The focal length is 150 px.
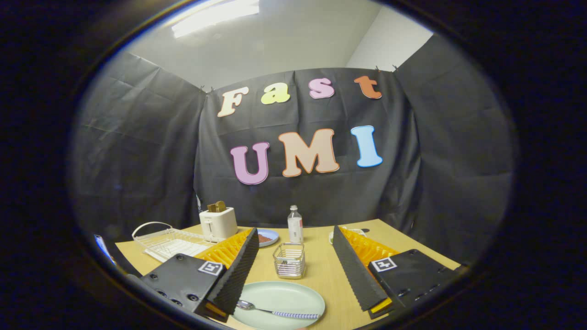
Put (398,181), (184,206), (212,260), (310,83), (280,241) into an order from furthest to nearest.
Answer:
(310,83) > (184,206) > (398,181) > (280,241) > (212,260)

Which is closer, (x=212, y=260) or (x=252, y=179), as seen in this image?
(x=212, y=260)

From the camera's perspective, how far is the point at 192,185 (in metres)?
0.991

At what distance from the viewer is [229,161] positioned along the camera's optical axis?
102.2cm

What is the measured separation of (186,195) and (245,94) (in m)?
1.060

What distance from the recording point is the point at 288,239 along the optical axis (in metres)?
0.620

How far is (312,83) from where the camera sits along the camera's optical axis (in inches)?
39.31

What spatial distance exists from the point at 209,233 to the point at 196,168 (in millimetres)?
758

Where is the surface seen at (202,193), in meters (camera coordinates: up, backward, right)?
(-0.210, -1.024, -0.772)

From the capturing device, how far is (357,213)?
2.689 feet

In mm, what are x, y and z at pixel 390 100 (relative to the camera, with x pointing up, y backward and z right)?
(590, -827, 677)

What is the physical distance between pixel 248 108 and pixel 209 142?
0.442 metres

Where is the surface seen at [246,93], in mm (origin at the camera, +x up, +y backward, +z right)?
(764, -1081, -442)

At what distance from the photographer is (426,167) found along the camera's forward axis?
2.156 ft

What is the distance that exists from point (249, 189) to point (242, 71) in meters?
1.392

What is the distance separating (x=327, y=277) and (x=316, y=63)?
6.152 feet

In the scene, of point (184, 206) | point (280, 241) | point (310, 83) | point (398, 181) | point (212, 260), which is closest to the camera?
point (212, 260)

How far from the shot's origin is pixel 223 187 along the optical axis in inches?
39.59

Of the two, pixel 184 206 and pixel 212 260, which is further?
pixel 184 206

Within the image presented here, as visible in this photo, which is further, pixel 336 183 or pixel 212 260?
pixel 336 183

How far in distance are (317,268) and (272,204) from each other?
2.108ft

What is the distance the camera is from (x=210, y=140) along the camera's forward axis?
3.471 ft

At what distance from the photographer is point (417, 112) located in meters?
0.693
